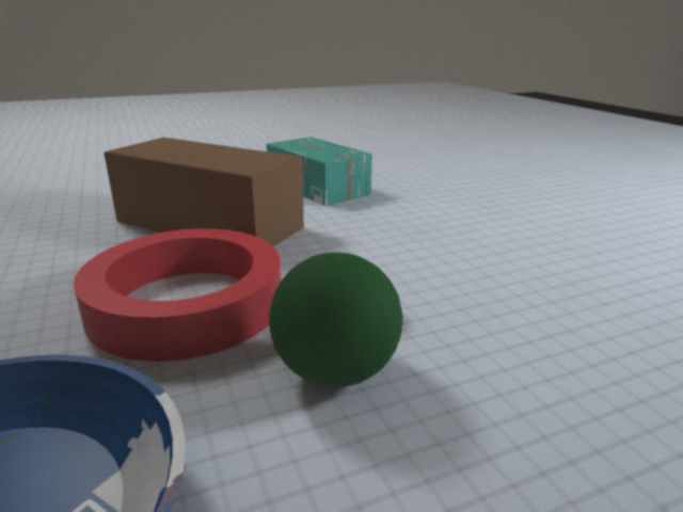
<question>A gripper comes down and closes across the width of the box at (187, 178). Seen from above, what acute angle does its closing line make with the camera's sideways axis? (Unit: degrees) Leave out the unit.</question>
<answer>62</answer>
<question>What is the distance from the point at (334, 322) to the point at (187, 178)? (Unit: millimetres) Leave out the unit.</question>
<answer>200</answer>
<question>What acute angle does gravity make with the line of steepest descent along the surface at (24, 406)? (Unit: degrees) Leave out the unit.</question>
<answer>51</answer>
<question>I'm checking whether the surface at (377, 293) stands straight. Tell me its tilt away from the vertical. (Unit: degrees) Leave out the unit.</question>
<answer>41</answer>
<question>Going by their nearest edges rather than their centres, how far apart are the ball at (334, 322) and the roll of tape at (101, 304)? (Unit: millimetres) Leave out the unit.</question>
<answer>22</answer>
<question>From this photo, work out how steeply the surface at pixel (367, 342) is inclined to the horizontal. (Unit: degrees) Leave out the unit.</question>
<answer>79</answer>
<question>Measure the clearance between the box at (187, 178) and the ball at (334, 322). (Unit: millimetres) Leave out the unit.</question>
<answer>105</answer>
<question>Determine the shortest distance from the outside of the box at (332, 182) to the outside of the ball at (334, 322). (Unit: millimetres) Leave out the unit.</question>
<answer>196</answer>
